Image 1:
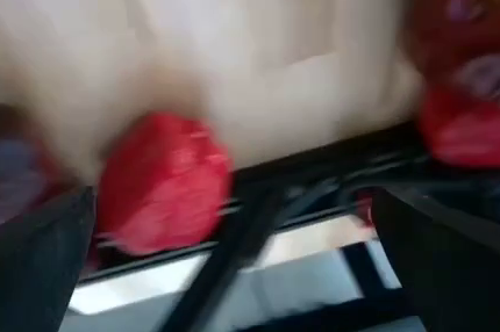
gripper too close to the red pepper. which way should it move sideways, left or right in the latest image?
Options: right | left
right
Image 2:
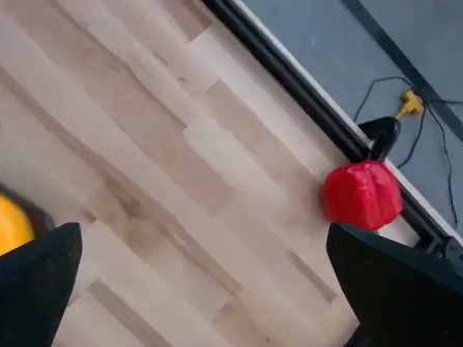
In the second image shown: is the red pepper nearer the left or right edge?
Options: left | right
right
